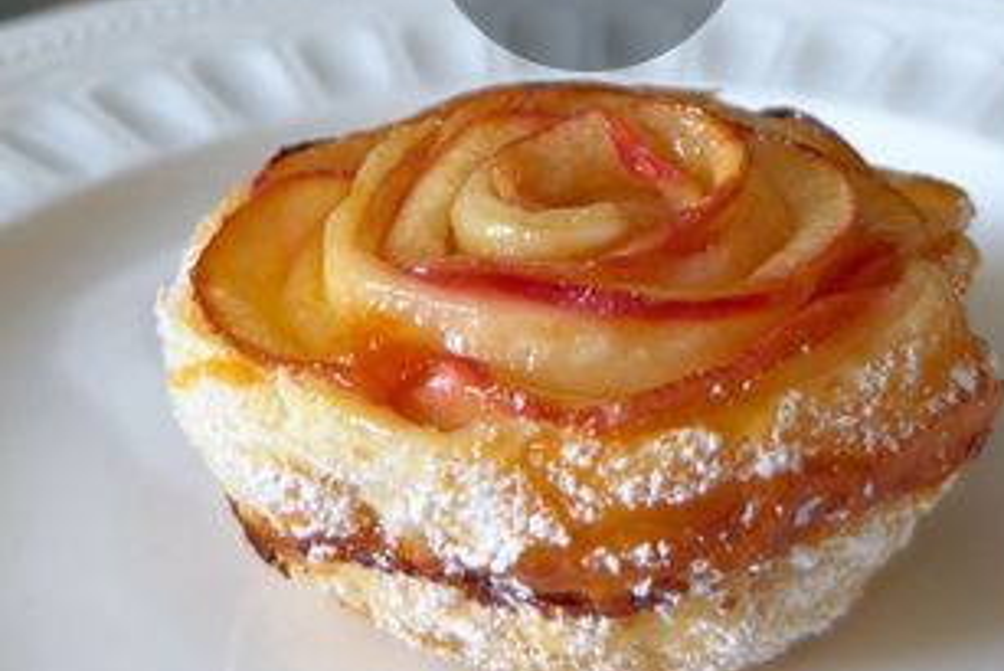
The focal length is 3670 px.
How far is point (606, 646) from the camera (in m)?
0.38
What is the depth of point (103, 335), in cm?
43.2
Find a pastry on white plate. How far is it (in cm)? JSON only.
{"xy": [587, 378], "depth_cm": 38.0}
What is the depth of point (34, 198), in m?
0.45
